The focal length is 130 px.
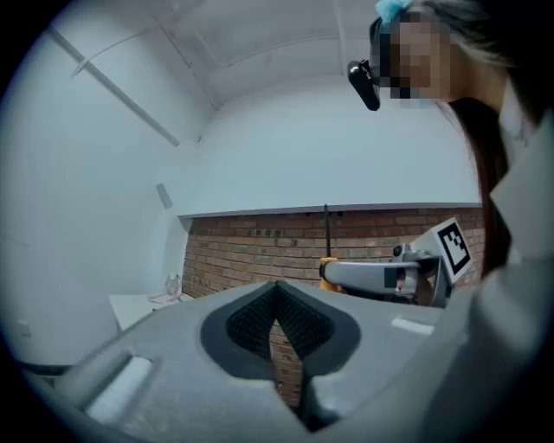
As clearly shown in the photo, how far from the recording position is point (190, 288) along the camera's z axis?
0.908 m

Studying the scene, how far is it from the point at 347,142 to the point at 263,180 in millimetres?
602

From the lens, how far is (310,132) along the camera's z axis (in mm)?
821

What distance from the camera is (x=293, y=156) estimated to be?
2.600 feet

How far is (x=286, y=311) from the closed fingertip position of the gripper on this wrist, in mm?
28

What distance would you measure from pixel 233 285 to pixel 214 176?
834mm

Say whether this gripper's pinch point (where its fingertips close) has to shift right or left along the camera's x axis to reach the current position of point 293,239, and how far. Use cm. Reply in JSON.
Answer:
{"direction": "right", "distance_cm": 9.6}

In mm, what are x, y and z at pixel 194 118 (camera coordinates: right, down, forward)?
(-970, -1197, 1163)

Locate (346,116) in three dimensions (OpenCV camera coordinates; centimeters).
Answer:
(54.7, -80.5, 79.3)

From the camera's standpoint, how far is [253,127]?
3.371ft

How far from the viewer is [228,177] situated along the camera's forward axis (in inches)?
35.44

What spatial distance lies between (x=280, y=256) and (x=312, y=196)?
394mm

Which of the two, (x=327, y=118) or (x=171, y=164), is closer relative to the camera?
(x=327, y=118)

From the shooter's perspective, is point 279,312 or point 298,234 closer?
point 279,312

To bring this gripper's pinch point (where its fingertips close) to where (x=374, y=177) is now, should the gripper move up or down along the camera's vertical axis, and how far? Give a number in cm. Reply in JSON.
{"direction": "up", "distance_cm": 28.0}

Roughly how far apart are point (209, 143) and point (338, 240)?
1.492 metres

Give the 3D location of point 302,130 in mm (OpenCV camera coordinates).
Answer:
(192, -660, 851)

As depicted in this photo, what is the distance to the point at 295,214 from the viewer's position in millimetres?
819

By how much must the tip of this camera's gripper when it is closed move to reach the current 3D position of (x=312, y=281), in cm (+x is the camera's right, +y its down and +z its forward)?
(18.8, 29.3, 56.1)

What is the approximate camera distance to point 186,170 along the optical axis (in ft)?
3.778

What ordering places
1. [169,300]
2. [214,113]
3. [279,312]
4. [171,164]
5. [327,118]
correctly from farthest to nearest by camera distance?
[214,113], [171,164], [327,118], [169,300], [279,312]

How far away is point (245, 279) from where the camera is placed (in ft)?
2.587

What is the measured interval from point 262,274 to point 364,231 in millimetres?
655

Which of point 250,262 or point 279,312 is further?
point 250,262

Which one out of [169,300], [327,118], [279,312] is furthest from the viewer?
[327,118]

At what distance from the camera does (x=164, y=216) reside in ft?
3.188

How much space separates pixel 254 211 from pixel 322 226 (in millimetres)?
412
